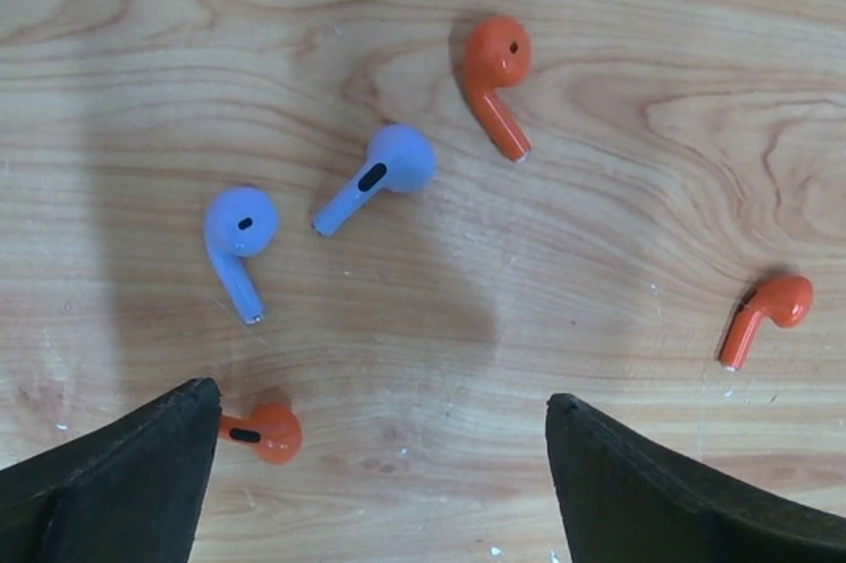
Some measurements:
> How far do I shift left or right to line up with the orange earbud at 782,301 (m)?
0.115 meters to the right
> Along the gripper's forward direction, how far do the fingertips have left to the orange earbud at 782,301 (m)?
0.037 meters
